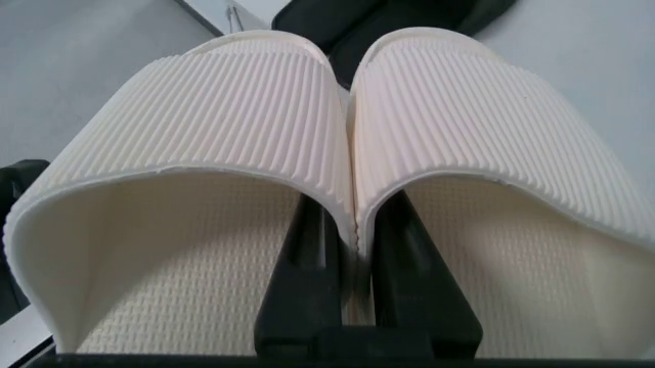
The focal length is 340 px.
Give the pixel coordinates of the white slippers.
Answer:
[235, 133]

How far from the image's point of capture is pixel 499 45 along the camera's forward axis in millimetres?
338

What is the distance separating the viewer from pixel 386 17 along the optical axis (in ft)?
1.202

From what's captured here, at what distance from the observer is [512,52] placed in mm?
333

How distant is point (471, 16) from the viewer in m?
0.336
